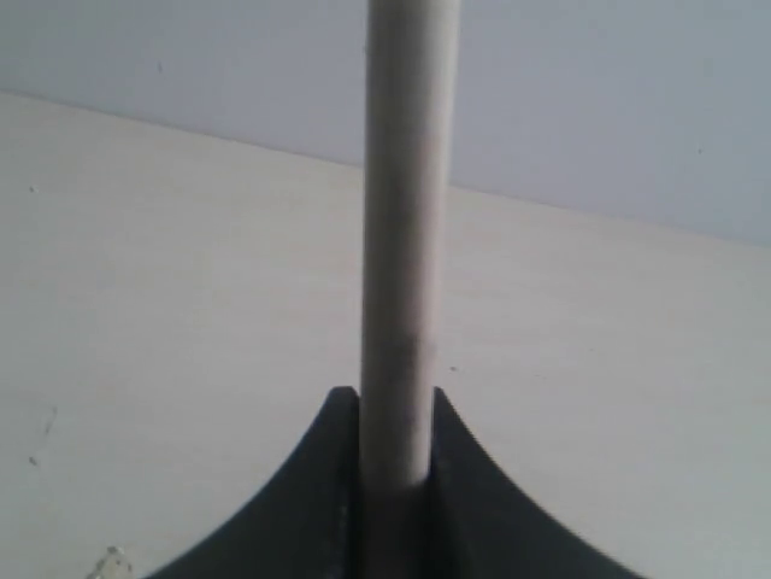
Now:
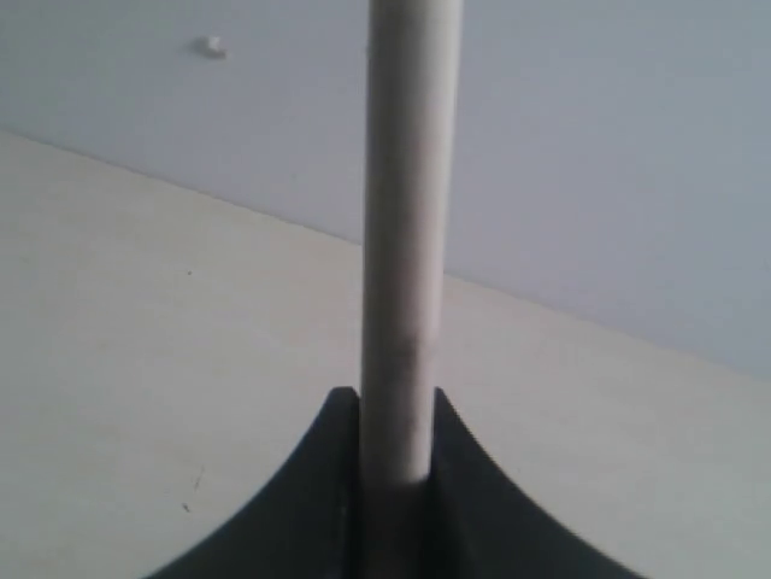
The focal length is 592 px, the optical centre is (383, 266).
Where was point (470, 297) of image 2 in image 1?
hidden
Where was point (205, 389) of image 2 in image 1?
[57, 318]
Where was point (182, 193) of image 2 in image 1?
[24, 105]
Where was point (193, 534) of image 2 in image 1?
[43, 489]
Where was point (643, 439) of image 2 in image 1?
[586, 311]
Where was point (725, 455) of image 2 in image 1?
[672, 316]
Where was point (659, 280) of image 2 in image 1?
[588, 146]
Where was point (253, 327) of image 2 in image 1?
[121, 243]
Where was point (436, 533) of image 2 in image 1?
on the gripper
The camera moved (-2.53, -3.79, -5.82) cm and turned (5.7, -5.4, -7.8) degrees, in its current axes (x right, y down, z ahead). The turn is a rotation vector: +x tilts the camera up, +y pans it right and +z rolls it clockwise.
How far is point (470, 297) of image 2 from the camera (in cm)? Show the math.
In image 1: hidden, so can't triangulate
Depth by eye: about 54.6 cm
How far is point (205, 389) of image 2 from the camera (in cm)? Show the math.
In image 1: (57, 318)
Lens distortion: small
Without the rotation = (57, 318) rotated by (-5.7, 5.4, 7.8) degrees = (116, 334)
Shift in x = 116 - 205 = -89 px
Pixels from centre = 116 - 383 = -267 px
Depth = (focal length * move right - pixels from centre * move ahead) / shift = (592 * (-2.53) - (-267) * (-5.82)) / (-89) = (-1497.76 - 1553.94) / (-89) = -3051.7 / (-89) = 34.3 cm
